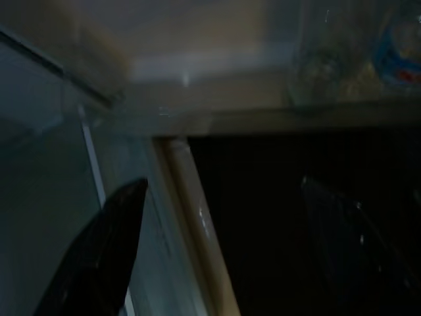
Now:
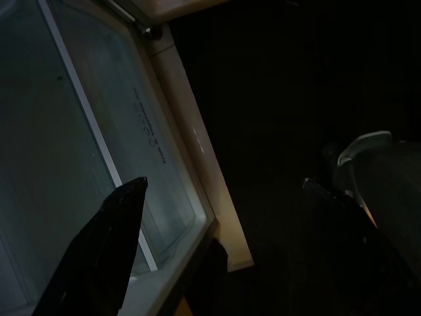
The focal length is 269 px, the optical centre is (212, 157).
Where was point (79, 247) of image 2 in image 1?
on the gripper
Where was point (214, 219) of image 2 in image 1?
out of view
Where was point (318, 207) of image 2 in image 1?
on the gripper
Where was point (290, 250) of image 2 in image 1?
out of view
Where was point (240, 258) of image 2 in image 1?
out of view
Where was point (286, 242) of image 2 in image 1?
out of view
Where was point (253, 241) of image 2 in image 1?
out of view
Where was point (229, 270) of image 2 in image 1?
out of view
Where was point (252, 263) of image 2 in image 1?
out of view
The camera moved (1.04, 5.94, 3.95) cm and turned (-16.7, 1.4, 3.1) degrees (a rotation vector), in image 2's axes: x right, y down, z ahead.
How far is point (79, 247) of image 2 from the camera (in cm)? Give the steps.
Match in image 1: it moves with the camera, so can't triangulate
Depth ≈ 7.3 cm
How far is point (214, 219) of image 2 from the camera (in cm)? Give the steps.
Match in image 1: out of view, so can't triangulate
Depth ≈ 62.2 cm
